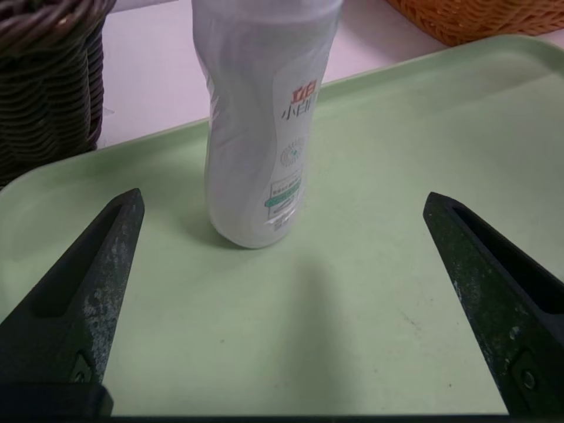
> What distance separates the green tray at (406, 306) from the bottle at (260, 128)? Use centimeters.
It's about 10.7 centimetres.
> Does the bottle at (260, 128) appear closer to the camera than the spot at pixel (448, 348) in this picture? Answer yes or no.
yes
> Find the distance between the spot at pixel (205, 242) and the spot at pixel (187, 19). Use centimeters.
They're about 21.9 centimetres apart.
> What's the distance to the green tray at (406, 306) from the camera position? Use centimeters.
Roughly 17.3 centimetres.
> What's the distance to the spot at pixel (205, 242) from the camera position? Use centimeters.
Looks like 18.2 centimetres.
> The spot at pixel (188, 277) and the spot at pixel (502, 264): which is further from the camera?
The spot at pixel (188, 277), I'd say.
